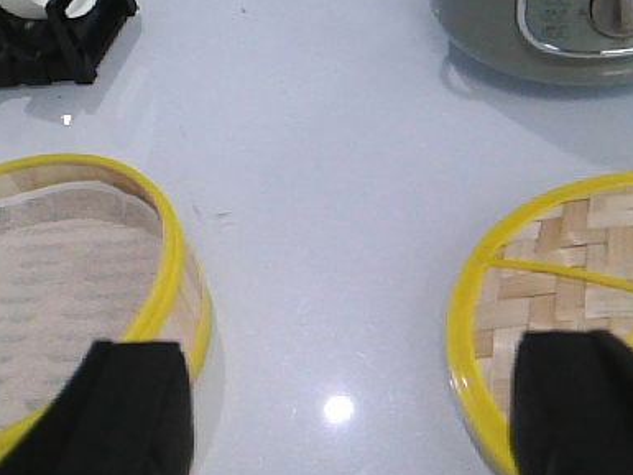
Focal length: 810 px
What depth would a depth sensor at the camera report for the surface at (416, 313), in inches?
18.3

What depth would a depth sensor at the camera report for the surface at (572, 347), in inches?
3.9

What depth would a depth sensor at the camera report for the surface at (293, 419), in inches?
17.1

